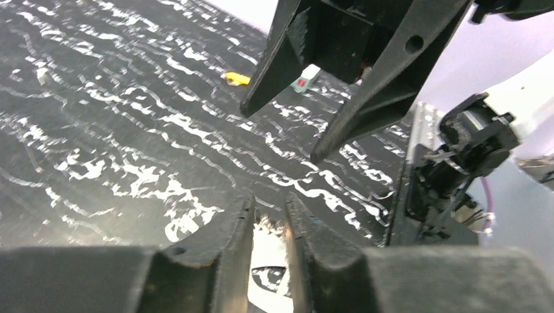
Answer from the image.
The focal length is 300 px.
> i need the depth for pixel <401, 158>
Options: 52 centimetres | 24 centimetres
52 centimetres
> i need the depth for the yellow key located at <235, 78>
Options: 114 centimetres | 52 centimetres
52 centimetres
> i need the depth for pixel <177, 155>
Options: 36 centimetres | 78 centimetres
36 centimetres
> i need the depth for pixel <258, 145>
Options: 42 centimetres | 21 centimetres
42 centimetres
> i need the depth for pixel <32, 156>
Options: 18 centimetres | 29 centimetres
29 centimetres
> i need the depth for pixel <174, 169>
Options: 24 centimetres | 17 centimetres | 12 centimetres | 34 centimetres
34 centimetres
> how far away is pixel <178, 96> from the camera in this shot
Options: 44 centimetres | 209 centimetres | 458 centimetres | 96 centimetres
44 centimetres
